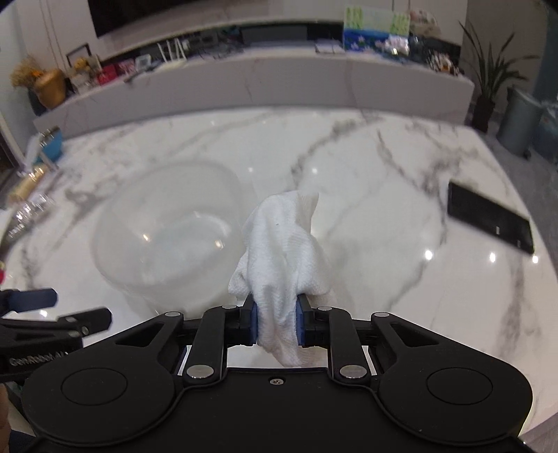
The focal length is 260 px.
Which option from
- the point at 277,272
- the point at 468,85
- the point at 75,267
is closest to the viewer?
the point at 277,272

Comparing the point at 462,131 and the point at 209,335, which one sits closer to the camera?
the point at 209,335

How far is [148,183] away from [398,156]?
0.384 meters

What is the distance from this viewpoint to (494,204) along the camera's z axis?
30.6cm

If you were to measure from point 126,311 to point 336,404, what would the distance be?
0.936 feet

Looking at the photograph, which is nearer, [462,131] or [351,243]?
[351,243]

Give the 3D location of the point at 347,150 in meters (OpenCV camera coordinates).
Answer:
(0.115, -0.139, 0.406)

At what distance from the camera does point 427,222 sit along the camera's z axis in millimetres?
305

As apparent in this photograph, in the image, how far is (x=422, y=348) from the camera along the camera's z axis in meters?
0.061

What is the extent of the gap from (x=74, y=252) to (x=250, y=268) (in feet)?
1.161

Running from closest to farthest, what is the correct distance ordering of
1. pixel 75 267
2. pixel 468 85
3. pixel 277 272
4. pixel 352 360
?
pixel 352 360, pixel 277 272, pixel 75 267, pixel 468 85

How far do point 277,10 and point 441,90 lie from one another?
109.0 cm

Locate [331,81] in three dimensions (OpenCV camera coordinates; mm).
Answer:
(301, -863, 1260)

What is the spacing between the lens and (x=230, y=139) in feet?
1.472

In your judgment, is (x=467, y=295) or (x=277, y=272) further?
(x=467, y=295)

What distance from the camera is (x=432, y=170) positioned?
37.0cm

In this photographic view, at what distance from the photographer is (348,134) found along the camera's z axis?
17.24 inches

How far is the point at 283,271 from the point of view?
0.128 meters

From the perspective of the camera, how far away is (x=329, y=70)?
3.968 feet

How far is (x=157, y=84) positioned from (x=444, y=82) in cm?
175.5

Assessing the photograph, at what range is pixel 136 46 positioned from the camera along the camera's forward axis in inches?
51.53

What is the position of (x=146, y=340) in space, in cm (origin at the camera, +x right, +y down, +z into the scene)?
(-4.4, 3.5, 7.4)

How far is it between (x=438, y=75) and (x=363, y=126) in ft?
3.919
